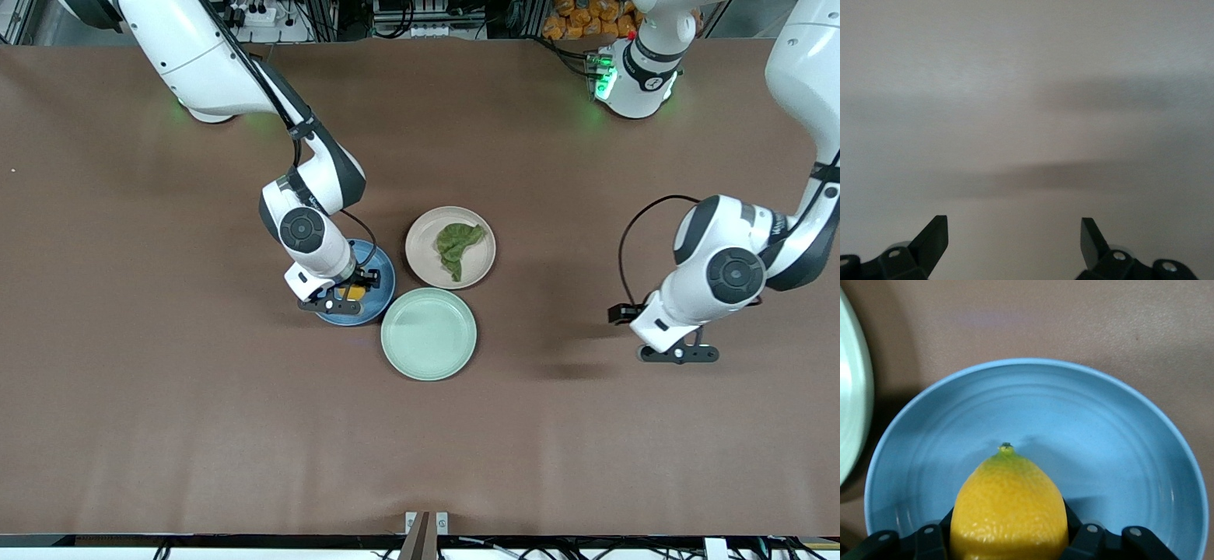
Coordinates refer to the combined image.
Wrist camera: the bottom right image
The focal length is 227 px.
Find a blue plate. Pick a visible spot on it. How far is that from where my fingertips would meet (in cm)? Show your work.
Where the fingertips would meet: pixel (1013, 502), depth ≈ 16.4 cm
Blue plate: pixel (1120, 455), depth ≈ 13.2 cm
Ahead = object depth - fingertip depth = 13.2 - 16.4 = -3.2 cm
Right of the fingertips ≈ 6.5 cm
Down from the fingertips ≈ -4.0 cm
Straight-line distance = sqrt(ahead^2 + right^2 + down^2) = sqrt((-3.2)^2 + 6.5^2 + (-4.0)^2) = 8.3 cm
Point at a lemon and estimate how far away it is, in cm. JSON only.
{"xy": [1007, 511], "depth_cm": 9.6}
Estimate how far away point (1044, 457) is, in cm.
14.0
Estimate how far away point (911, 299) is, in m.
0.133
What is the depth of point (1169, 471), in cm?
12.6
